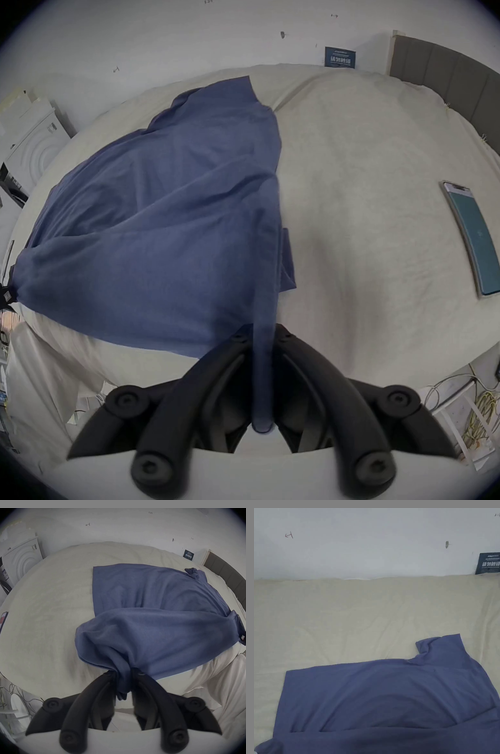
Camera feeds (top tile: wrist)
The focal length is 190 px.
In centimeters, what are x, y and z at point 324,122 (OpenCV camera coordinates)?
(10.8, -18.9, 21.6)

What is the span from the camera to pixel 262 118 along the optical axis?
22.4 cm

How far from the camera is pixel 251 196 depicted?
6.86 inches

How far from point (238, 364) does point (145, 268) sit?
0.144 m

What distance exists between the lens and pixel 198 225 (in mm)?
172

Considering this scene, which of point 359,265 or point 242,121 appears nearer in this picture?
point 359,265

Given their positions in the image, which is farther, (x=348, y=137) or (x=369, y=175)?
(x=348, y=137)

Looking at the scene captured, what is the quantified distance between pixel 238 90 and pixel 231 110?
0.064m

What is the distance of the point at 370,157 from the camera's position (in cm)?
17.7

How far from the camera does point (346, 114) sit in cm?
22.6

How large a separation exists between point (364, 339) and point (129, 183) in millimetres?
311

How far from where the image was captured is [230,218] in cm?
17.3

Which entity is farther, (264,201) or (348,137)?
(348,137)

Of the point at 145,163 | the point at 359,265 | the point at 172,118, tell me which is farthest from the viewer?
the point at 172,118

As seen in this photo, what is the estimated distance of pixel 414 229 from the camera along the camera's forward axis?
13.4 centimetres

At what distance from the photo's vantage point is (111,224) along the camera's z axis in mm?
199

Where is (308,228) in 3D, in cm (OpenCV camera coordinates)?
(4.8, -1.7, 14.6)

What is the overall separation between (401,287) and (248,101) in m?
0.336

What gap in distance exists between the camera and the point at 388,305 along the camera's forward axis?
0.365 ft

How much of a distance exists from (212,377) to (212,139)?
0.249 metres

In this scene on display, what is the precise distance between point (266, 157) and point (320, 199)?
8.2 cm

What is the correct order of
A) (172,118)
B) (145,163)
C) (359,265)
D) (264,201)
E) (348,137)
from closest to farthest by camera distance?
1. (359,265)
2. (264,201)
3. (348,137)
4. (145,163)
5. (172,118)

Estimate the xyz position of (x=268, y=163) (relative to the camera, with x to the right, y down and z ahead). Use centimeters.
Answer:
(1.8, -9.3, 18.6)
